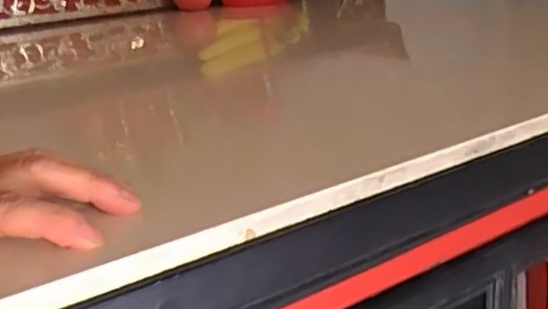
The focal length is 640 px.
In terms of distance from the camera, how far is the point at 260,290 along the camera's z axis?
11.95 inches

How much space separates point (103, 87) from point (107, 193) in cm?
109.2

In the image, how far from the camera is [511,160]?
398 millimetres

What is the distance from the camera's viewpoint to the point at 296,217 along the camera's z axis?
1.009 ft

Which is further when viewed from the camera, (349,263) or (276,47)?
(276,47)

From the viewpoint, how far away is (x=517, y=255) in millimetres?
449

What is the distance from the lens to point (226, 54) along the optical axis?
130.6 cm

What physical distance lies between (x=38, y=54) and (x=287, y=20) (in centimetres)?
47.9

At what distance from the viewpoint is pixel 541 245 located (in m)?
0.468

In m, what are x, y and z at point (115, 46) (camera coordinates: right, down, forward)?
(-0.314, -0.214, 1.250)

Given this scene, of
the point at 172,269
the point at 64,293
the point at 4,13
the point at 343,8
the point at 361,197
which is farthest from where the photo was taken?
the point at 343,8

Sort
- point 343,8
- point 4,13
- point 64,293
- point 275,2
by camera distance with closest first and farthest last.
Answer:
1. point 64,293
2. point 4,13
3. point 275,2
4. point 343,8

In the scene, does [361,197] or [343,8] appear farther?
[343,8]

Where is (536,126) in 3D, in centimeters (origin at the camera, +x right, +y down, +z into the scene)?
(16.4, -1.7, 40.5)

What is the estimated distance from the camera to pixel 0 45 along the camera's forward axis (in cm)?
113.8

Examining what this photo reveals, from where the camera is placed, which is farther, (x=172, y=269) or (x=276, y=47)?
(x=276, y=47)

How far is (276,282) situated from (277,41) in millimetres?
1011

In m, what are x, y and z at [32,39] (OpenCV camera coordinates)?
(-0.449, -0.214, 1.167)

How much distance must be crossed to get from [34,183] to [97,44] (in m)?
1.001

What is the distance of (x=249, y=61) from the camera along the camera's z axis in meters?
1.318

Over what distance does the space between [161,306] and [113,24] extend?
1.073 meters

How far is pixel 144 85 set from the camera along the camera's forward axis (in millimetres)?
1361

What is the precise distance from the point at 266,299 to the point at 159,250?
6.5 centimetres
